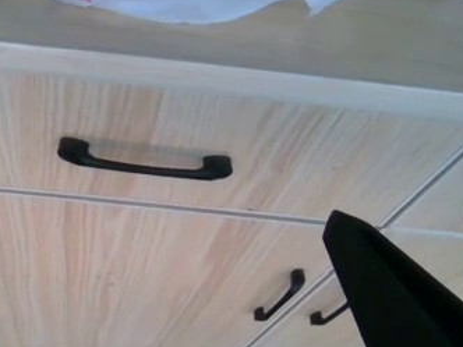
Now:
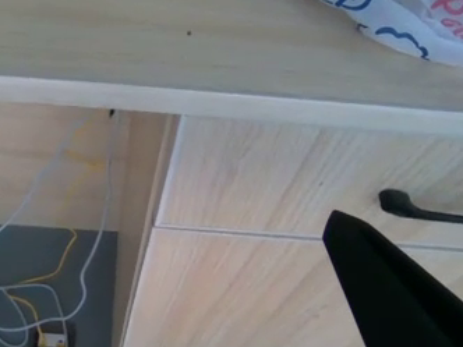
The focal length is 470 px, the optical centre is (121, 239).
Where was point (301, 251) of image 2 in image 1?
[36, 208]
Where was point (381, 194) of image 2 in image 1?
[60, 142]
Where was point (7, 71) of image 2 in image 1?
out of view
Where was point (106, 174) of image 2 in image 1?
hidden
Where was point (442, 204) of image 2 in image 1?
[130, 154]
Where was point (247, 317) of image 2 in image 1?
[45, 283]
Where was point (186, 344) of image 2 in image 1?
[11, 315]
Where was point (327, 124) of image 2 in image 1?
out of view
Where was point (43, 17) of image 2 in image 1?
out of view
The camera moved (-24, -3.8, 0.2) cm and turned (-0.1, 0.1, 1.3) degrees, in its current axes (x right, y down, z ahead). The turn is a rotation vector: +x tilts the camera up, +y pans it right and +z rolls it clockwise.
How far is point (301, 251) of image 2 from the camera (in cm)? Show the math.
Match in image 1: (36, 208)
Lens distortion: small
With the camera's turn undone = (36, 208) rotated by (0.1, -0.1, -1.3) degrees = (34, 209)
Parallax in x = 34 - 301 = -267 px
Pixels from centre = 34 - 121 = -87 px
Depth = (focal length × move right - pixels from centre × move ahead) / parallax = (470 × (-24) - (-87) × 0.2) / (-267) = (-11280 - (-17.4)) / (-267) = -11262.6 / (-267) = 42.2 cm
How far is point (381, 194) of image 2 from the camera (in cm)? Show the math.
Match in image 1: (60, 142)
Lens distortion: small
With the camera's turn undone = (60, 142) rotated by (0.1, -0.1, -1.3) degrees = (57, 143)
Parallax in x = 57 - 381 = -324 px
Pixels from centre = 57 - 121 = -64 px
Depth = (focal length × move right - pixels from centre × move ahead) / parallax = (470 × (-24) - (-64) × 0.2) / (-324) = (-11280 - (-12.8)) / (-324) = -11267.2 / (-324) = 34.8 cm
